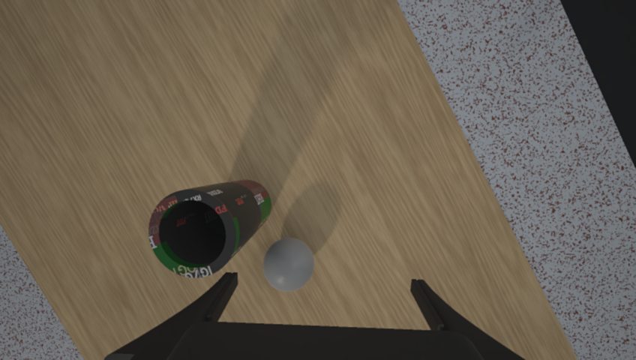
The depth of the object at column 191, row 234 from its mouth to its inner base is 7 cm.
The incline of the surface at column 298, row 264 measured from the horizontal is 37 degrees.
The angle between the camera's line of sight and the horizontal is 84 degrees.
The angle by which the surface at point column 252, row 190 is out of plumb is 2 degrees.
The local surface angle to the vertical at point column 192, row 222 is 1 degree.
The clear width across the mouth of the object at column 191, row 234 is 3 cm.
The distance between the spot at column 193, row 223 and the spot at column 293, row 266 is 7 cm.
